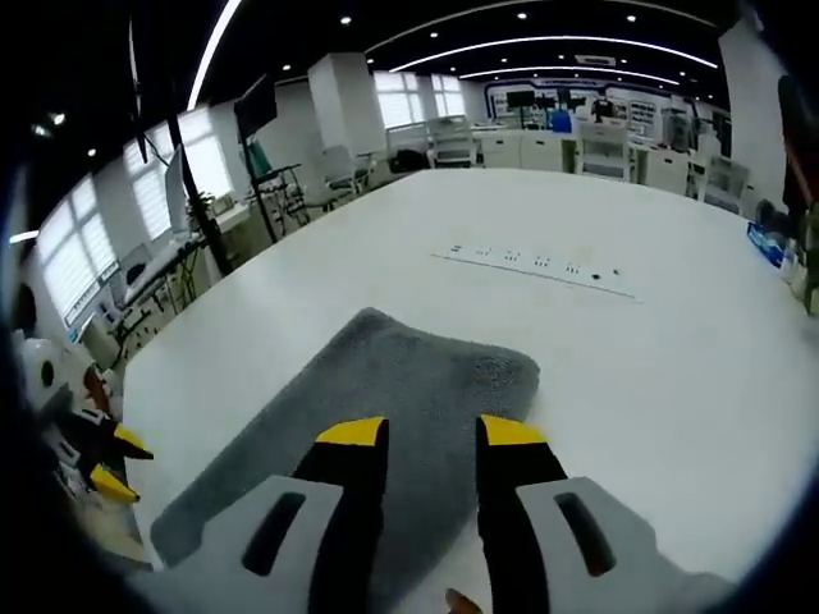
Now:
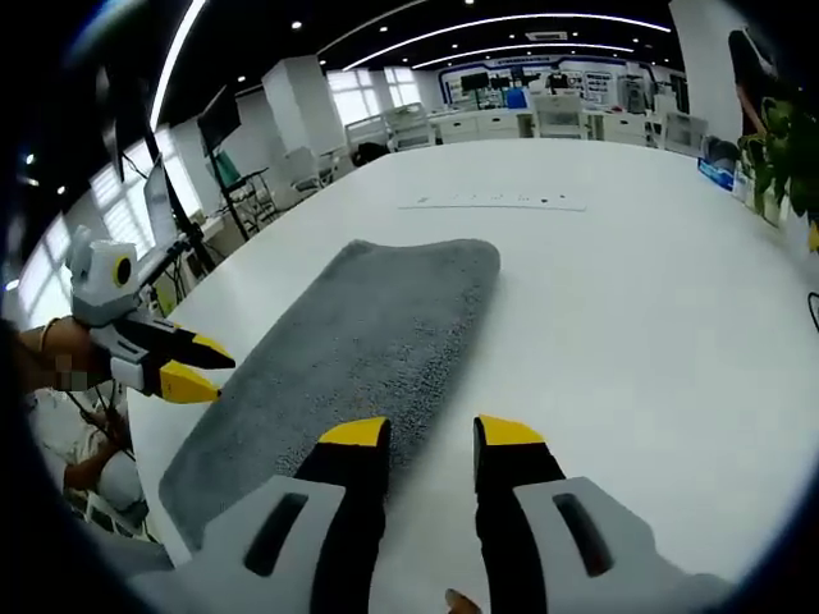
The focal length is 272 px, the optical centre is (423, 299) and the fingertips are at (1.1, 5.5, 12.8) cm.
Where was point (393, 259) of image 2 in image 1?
[411, 349]
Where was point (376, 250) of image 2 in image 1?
[394, 328]
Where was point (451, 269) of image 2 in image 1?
[479, 384]
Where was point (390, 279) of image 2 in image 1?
[403, 381]
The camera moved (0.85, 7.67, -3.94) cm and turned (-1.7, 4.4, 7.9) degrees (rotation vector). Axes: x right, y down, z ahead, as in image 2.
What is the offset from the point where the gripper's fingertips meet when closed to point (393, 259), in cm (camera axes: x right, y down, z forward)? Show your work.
In image 1: (411, 349)
Lens distortion: small
With the camera's turn undone = (411, 349) rotated by (1.7, -4.4, -7.9) degrees = (397, 344)
Parallax in y = 344 − 259 = 85 px
Pixels from centre = 344 − 299 = 45 px
Depth = (focal length × move down − pixels from centre × move ahead) ÷ parallax = (272 × 7.67 − 45 × (-3.94)) ÷ 85 = (2086.24 − (-177.3)) ÷ 85 = 2263.54 ÷ 85 = 26.6 cm
Right of the camera = (x − centre x) × depth ÷ focal length = (393 − 423) × 26.6 ÷ 272 = -2.9 cm
Down from the camera = (y − centre y) × depth ÷ focal length = (259 − 299) × 26.6 ÷ 272 = -3.9 cm
Offset = (right, down, depth) − fingertips = (-2.9, -3.9, 26.6) − (1.1, 5.5, 12.8) = (-4.0, -9.4, 13.8) cm
Is that point where the fingertips would close? no
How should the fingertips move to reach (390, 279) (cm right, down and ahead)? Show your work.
In image 1: (403, 381)
Lens distortion: small
With the camera's turn undone = (403, 381) rotated by (1.7, -4.4, -7.9) degrees = (393, 376)
Parallax in y = 376 − 279 = 97 px
Pixels from centre = 376 − 299 = 77 px
Depth = (focal length × move down − pixels from centre × move ahead) ÷ parallax = (272 × 7.67 − 77 × (-3.94)) ÷ 97 = (2086.24 − (-303.38)) ÷ 97 = 2389.62 ÷ 97 = 24.6 cm
Right of the camera = (x − centre x) × depth ÷ focal length = (390 − 423) × 24.6 ÷ 272 = -3.0 cm
Down from the camera = (y − centre y) × depth ÷ focal length = (279 − 299) × 24.6 ÷ 272 = -1.8 cm
Offset = (right, down, depth) − fingertips = (-3.0, -1.8, 24.6) − (1.1, 5.5, 12.8) = (-4.1, -7.3, 11.8) cm
Is that point where the fingertips would close? no
